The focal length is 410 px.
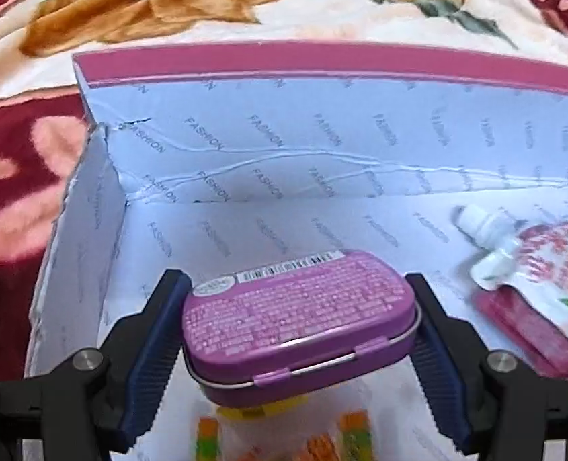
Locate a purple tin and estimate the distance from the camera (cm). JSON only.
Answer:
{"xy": [302, 328], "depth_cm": 9.5}

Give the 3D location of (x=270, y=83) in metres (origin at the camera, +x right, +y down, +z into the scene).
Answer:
(-0.005, -0.055, 0.149)

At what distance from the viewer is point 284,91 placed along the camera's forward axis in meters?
0.153

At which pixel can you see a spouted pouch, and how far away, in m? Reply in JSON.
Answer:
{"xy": [557, 278], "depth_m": 0.142}

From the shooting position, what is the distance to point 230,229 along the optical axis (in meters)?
0.197

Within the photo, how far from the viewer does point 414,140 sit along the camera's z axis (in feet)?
0.597

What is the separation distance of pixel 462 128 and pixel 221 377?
15.2 centimetres

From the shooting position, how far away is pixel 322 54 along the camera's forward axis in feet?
0.456

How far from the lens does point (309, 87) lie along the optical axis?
151 millimetres

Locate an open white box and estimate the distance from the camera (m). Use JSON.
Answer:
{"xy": [376, 150], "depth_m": 0.187}

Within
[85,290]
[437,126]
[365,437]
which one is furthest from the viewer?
[437,126]

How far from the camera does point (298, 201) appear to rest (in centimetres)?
20.9

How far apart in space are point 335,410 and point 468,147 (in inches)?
5.41

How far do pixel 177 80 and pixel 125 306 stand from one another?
99 millimetres

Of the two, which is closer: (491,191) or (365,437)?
(365,437)

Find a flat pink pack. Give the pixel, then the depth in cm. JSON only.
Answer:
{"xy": [530, 328], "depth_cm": 14.1}

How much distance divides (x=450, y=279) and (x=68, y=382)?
164 millimetres

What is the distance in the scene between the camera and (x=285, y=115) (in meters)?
0.164

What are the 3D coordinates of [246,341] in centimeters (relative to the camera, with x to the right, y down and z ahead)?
(-0.9, 2.6, 9.3)

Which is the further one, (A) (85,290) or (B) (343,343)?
(A) (85,290)

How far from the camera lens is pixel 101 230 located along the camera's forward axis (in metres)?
0.172
